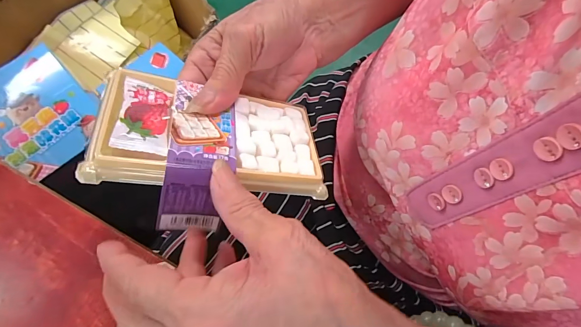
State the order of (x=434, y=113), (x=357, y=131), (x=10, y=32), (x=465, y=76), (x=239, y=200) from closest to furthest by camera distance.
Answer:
(x=239, y=200)
(x=465, y=76)
(x=434, y=113)
(x=357, y=131)
(x=10, y=32)

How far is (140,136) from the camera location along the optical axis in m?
0.180

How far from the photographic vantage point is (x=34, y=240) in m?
0.227

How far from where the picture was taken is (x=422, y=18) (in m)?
0.217

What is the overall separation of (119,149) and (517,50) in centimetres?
21.5

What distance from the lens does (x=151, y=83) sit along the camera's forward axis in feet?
0.680

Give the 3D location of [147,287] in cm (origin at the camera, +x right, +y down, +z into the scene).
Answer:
(-6.2, 5.3, 14.2)

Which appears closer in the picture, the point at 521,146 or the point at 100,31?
the point at 521,146

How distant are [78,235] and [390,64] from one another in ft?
0.837

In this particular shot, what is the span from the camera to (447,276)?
9.62 inches

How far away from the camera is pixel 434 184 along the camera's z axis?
229 mm

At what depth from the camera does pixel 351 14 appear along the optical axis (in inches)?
10.14

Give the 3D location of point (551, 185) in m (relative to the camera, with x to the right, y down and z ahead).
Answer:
(0.140, 0.011, 0.175)

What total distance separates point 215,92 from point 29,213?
160 millimetres

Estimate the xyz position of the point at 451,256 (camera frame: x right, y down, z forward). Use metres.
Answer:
(0.115, 0.067, 0.234)

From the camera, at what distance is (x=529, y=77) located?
0.167m

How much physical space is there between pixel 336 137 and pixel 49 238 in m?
0.267

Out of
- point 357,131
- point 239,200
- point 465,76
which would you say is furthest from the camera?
point 357,131

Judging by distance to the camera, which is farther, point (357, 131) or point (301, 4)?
point (357, 131)

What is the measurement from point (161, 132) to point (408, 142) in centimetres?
16.4

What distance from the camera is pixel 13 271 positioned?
22.1cm

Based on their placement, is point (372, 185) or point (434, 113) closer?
point (434, 113)

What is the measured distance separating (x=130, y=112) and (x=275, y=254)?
0.380ft
